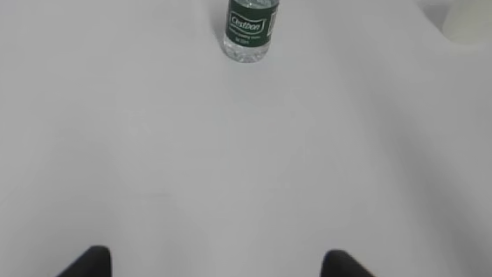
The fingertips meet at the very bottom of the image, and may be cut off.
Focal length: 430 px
- How far away along the pointing direction is the bottle from the gripper fingertips? Round it.
- 0.39 m
- alignment move for the bottle? Round it.
- right: 0.04 m and up: 0.05 m
